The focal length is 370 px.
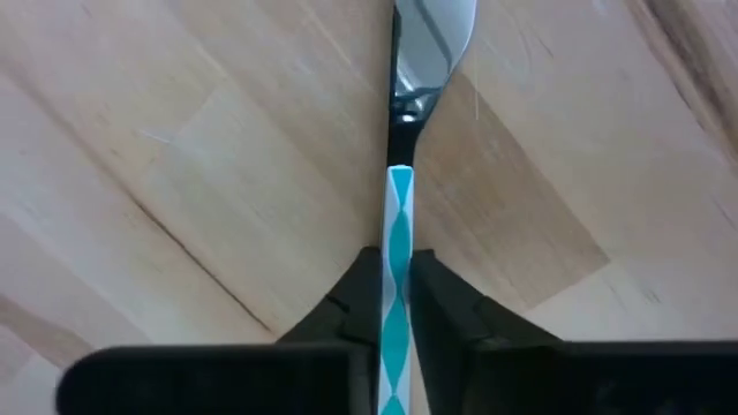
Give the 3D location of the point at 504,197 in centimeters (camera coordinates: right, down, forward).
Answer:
(3.5, -0.2, 9.4)

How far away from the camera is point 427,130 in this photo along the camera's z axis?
9.0 cm

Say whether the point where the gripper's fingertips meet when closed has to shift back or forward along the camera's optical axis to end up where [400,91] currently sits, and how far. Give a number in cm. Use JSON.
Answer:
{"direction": "back", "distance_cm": 2.3}

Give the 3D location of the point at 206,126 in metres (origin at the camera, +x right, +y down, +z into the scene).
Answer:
(-0.041, -0.020, 0.095)

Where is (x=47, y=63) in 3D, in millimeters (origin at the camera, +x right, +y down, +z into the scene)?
(-80, -36, 93)

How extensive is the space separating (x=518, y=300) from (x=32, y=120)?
14.1 cm

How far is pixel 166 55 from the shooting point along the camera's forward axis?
0.090m

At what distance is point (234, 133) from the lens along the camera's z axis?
95 mm

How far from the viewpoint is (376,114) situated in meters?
0.090

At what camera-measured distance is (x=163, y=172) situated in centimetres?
10.2

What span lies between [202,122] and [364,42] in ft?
0.150

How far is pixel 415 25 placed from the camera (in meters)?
0.082

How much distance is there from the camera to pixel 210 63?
0.089m

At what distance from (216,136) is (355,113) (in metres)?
0.037

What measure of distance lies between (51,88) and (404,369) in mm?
118

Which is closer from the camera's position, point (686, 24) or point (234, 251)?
point (686, 24)

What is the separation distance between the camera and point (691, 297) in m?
0.099

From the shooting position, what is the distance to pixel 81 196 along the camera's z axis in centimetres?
10.7

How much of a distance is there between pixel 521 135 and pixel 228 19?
7.3 centimetres

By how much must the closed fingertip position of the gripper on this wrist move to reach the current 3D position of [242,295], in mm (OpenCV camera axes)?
(-48, 9, 5)

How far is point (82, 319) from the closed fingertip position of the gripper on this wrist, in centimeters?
11.0

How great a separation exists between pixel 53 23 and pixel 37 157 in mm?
37

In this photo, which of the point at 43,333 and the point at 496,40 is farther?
the point at 43,333

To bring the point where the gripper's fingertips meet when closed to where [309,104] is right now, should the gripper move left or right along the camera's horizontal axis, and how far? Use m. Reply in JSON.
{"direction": "left", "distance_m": 0.024}
